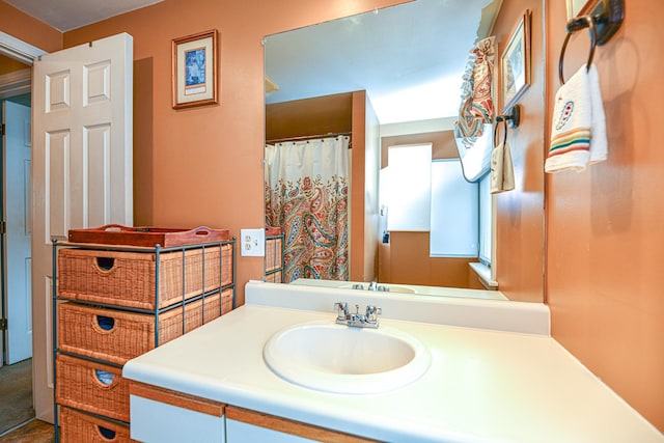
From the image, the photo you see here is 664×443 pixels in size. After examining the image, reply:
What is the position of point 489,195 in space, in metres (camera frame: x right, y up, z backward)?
(0.56, 0.09, -1.00)

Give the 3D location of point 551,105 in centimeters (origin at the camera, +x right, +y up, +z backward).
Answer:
(65, 34, -84)

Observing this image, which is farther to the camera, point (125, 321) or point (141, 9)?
point (141, 9)

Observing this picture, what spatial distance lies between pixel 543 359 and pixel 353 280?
644 mm

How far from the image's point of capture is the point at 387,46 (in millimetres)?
1104

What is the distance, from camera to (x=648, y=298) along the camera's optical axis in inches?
19.3

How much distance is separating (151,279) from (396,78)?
113 cm

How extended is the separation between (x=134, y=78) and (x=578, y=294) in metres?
2.03

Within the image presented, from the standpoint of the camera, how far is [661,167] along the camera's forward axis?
0.47 meters

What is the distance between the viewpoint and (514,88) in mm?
958

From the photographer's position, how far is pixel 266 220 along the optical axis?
126 cm

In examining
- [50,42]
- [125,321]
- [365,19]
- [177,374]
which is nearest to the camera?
[177,374]

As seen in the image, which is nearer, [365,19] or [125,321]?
[125,321]

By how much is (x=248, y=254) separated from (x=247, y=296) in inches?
7.1

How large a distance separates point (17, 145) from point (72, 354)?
2372mm

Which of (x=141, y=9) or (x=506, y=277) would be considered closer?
(x=506, y=277)

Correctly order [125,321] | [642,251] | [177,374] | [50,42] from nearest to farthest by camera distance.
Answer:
1. [642,251]
2. [177,374]
3. [125,321]
4. [50,42]

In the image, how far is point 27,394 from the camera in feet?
6.04

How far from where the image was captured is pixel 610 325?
0.58 m

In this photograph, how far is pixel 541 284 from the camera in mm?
899

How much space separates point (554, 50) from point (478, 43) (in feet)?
0.79

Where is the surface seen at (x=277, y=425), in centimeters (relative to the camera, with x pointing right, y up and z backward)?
(-12, -43, -60)

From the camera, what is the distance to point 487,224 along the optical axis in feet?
3.33
